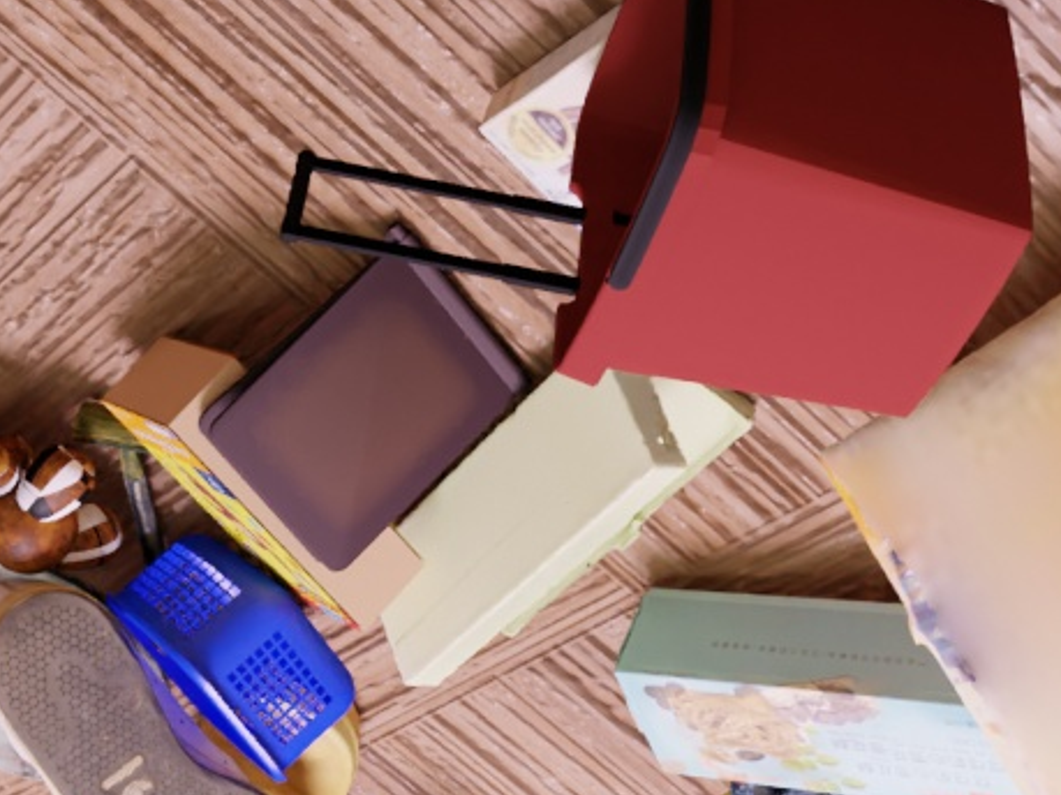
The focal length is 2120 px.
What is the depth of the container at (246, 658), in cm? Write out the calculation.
Edges: (150, 562), (326, 732)
Physical span ≈ 11.3 cm
Apparent span = sqrt((326 - 150)^2 + (732 - 562)^2) = 245 px
Distance from the camera = focal length * physical span / apparent span = 2120 * 11.3 / 245 = 97.8 cm
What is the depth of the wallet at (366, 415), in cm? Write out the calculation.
Edges: (264, 501), (476, 309)
Physical span ≈ 11.5 cm
Apparent span = sqrt((476 - 264)^2 + (501 - 309)^2) = 286 px
Distance from the camera = focal length * physical span / apparent span = 2120 * 11.5 / 286 = 85.2 cm
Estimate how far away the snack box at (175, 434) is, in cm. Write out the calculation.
Edges: (141, 352), (396, 596)
Physical span ≈ 15.0 cm
Apparent span = sqrt((396 - 141)^2 + (596 - 352)^2) = 353 px
Distance from the camera = focal length * physical span / apparent span = 2120 * 15.0 / 353 = 90.1 cm
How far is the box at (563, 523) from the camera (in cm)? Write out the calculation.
Edges: (404, 684), (719, 390)
Physical span ≈ 18.0 cm
Apparent span = sqrt((719 - 404)^2 + (684 - 390)^2) = 431 px
Distance from the camera = focal length * physical span / apparent span = 2120 * 18.0 / 431 = 88.5 cm
